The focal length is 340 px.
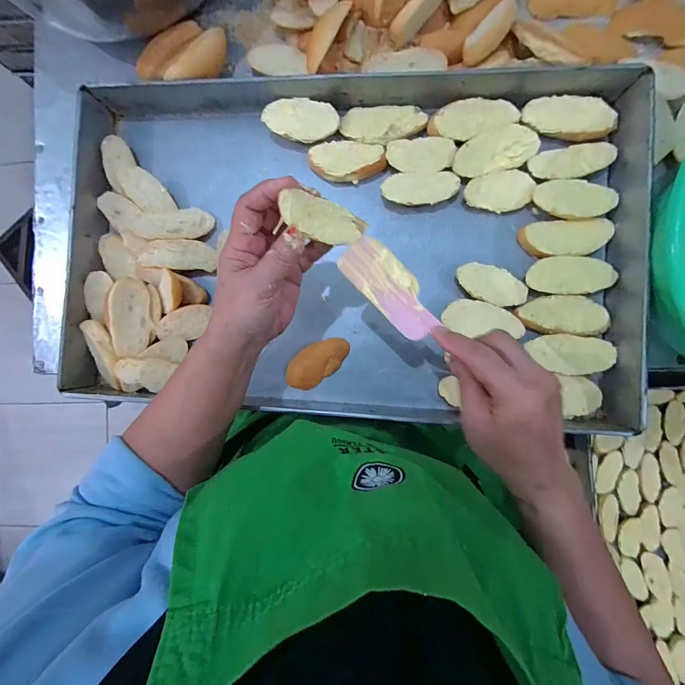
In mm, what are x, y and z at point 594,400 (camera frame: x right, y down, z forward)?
(263, 60, 368)

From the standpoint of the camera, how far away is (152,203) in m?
0.401

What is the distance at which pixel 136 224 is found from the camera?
0.393m

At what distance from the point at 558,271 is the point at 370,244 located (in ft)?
0.730

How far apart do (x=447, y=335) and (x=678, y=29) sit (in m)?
0.434

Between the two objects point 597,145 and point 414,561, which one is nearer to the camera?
point 414,561

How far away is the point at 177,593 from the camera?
0.580 feet

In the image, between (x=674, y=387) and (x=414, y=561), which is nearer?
(x=414, y=561)

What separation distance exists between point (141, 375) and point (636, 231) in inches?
21.46

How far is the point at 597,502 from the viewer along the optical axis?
2.423 feet

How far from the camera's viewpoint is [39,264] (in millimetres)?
446

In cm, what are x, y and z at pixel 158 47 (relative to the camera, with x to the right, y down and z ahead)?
(-22.4, -35.8, 39.8)

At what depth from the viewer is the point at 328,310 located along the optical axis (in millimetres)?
411

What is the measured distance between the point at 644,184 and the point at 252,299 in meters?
0.389

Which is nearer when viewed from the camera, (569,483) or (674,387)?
(569,483)

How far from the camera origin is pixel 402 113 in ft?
1.267

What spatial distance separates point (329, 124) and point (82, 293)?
35.2cm

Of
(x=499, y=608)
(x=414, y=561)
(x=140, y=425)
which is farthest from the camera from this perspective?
(x=140, y=425)

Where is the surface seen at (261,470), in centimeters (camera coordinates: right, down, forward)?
(-5.7, 8.9, 24.0)

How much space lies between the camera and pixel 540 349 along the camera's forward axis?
37.1 cm

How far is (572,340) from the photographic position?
367 mm

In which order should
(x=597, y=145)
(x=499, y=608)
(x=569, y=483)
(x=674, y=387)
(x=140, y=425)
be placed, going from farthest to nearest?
1. (x=674, y=387)
2. (x=597, y=145)
3. (x=140, y=425)
4. (x=569, y=483)
5. (x=499, y=608)

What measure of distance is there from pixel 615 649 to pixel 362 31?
0.604 meters
